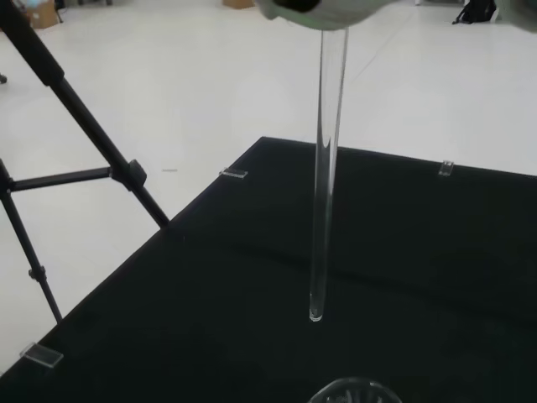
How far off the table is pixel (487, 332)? Measured up from the table, pixel (487, 332) is at 0.0 centimetres.
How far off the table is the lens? The camera is 41.9 centimetres above the table.
